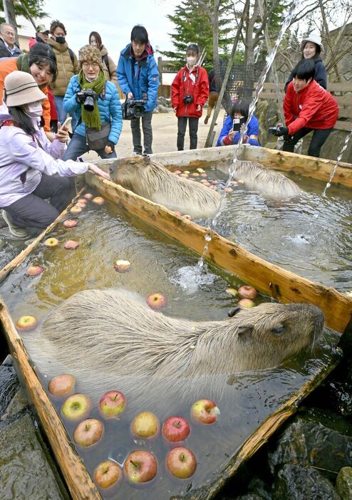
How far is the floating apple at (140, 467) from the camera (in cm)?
123.9
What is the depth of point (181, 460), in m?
1.265
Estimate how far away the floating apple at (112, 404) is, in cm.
146.7
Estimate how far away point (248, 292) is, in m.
2.215
